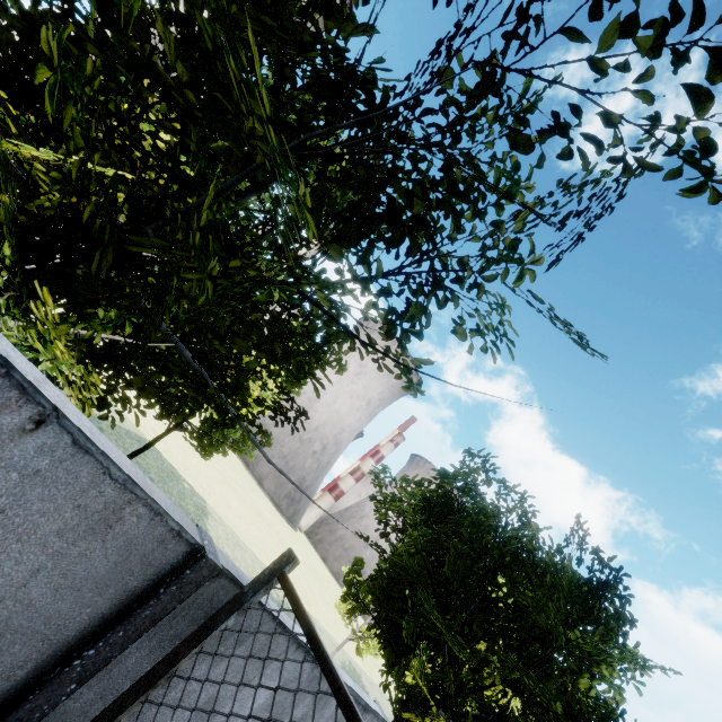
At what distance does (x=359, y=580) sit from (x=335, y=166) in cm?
1860

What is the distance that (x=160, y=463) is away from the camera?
708 inches

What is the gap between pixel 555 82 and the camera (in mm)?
1979

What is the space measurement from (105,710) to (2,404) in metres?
1.47

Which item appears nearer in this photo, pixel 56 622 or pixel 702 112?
pixel 56 622

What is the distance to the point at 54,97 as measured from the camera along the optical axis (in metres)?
2.12

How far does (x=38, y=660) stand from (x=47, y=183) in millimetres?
4328

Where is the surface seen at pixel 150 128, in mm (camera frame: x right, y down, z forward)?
(-2057, -2277, 3529)

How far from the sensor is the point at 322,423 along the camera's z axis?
77.3 metres

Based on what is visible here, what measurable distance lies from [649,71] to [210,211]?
456cm

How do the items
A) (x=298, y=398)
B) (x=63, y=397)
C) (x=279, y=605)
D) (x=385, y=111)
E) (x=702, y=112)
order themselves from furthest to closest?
(x=298, y=398), (x=279, y=605), (x=385, y=111), (x=702, y=112), (x=63, y=397)

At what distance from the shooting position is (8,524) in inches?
51.9

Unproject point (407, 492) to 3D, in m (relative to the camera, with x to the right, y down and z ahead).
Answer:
(1.47, 4.12, 11.30)

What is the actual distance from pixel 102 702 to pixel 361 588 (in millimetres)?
17604

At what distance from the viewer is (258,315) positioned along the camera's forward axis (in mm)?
4477

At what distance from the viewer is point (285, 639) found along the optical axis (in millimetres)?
2258

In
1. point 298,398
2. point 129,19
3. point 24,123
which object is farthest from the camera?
point 298,398

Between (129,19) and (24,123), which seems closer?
(129,19)

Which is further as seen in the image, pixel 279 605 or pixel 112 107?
pixel 279 605

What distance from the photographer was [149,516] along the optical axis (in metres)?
1.59

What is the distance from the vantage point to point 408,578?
1003 cm

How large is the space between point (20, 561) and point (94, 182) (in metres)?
2.68

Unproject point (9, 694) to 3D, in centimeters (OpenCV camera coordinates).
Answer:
(-143, 136, 147)
